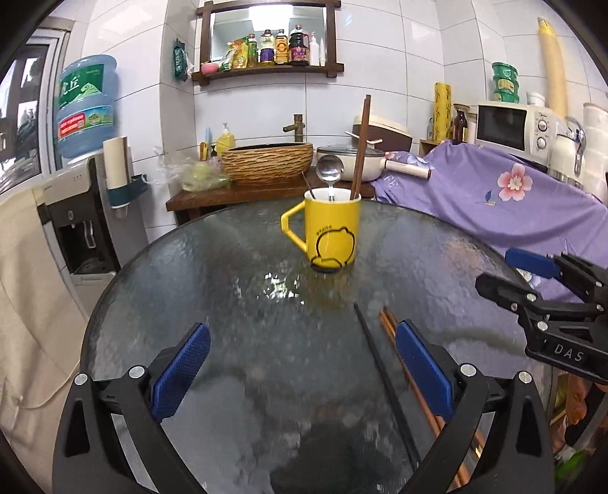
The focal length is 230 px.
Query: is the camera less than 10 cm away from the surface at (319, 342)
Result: no
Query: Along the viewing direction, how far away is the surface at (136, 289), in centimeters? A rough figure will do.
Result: 31 cm or so.
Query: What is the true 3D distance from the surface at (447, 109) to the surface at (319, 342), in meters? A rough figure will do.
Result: Roughly 1.35 m.
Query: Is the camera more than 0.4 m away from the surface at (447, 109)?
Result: yes
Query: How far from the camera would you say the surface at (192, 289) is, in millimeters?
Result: Estimated at 319 mm.
